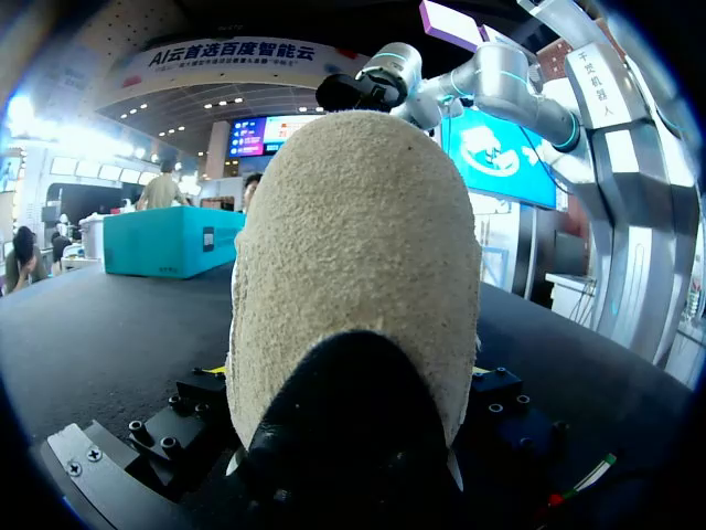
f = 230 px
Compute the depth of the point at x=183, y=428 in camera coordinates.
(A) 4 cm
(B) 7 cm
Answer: (A)
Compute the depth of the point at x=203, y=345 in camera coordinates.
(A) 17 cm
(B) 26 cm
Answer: (A)
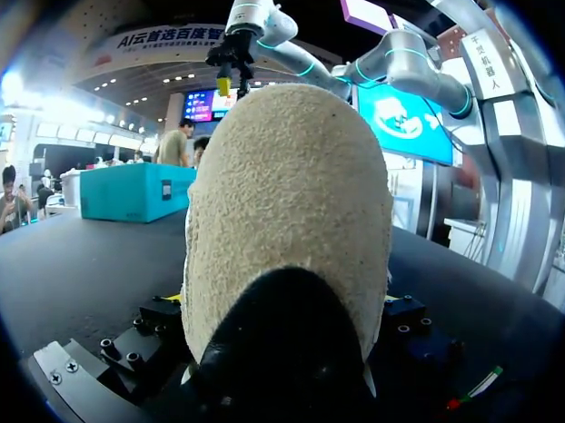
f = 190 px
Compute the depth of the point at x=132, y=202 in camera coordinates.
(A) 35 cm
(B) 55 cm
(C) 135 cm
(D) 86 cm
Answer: (A)
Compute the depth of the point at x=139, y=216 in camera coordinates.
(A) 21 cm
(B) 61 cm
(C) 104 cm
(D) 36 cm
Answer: (D)
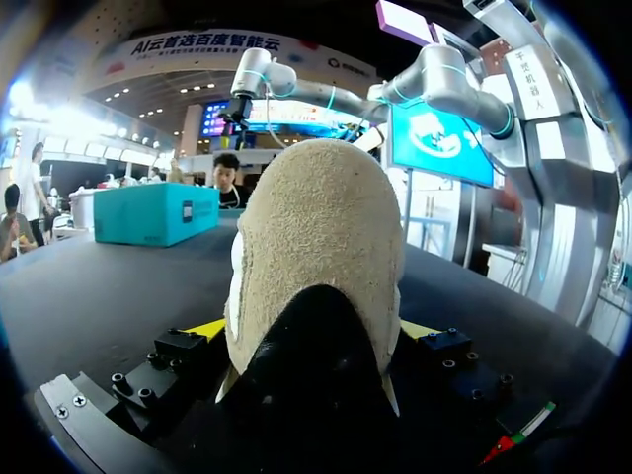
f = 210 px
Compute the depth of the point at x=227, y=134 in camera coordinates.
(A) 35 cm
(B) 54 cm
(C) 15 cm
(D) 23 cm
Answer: (B)
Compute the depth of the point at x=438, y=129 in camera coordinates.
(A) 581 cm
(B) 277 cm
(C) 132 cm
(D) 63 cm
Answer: (C)
